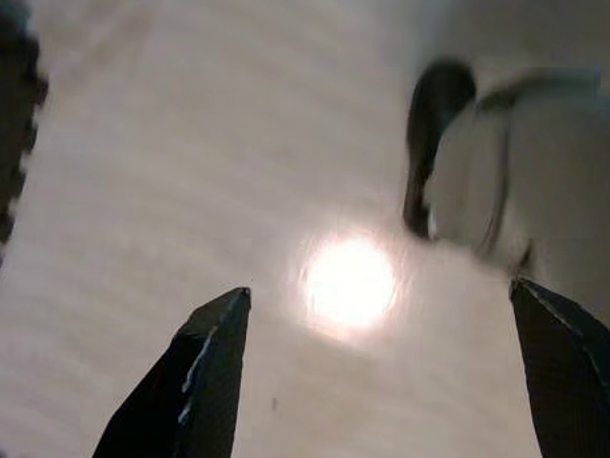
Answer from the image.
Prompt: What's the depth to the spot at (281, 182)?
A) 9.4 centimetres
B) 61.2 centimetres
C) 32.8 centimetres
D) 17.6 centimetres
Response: B) 61.2 centimetres

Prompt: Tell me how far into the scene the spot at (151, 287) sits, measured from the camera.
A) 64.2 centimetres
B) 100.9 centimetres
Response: A) 64.2 centimetres

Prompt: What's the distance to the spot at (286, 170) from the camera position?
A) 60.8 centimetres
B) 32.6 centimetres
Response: A) 60.8 centimetres

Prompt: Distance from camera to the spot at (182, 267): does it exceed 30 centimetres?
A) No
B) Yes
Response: B) Yes

